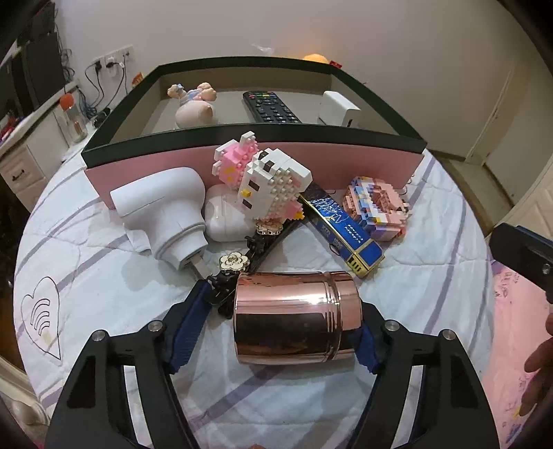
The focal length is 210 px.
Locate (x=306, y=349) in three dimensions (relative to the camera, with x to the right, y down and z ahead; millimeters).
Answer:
(15, 52, 79)

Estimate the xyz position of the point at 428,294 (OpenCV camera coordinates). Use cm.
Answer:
(11.8, 5.0, 12.3)

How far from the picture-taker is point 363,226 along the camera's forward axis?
138 millimetres

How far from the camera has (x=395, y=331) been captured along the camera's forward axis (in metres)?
0.067

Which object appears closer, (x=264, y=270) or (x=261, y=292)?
(x=261, y=292)

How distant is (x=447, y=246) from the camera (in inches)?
5.90

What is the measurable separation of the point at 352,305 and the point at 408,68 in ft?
5.445

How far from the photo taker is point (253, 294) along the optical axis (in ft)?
0.281

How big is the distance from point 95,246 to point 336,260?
0.176m

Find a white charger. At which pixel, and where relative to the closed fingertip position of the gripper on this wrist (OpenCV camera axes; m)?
(340, 108), offset (0.074, -0.162, 0.065)

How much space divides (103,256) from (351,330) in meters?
0.160

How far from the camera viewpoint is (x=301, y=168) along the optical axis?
0.330ft

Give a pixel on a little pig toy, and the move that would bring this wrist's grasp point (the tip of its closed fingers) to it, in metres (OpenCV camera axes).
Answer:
(195, 110), offset (-0.064, -0.133, 0.021)

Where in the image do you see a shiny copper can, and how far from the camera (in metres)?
[295, 316], 0.080 metres

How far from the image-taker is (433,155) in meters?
1.701

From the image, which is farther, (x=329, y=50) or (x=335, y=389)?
(x=329, y=50)

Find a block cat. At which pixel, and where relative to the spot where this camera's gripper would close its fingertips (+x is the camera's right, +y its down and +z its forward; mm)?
(266,186), offset (-2, -55, -29)

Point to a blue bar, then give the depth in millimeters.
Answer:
(341,231), 135 millimeters

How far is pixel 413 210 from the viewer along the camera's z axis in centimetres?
17.1

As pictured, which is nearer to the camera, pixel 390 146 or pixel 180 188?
pixel 180 188

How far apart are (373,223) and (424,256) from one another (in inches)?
2.51

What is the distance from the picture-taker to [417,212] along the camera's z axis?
170 mm

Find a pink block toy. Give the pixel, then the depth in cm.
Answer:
(377,210), 13.7 cm
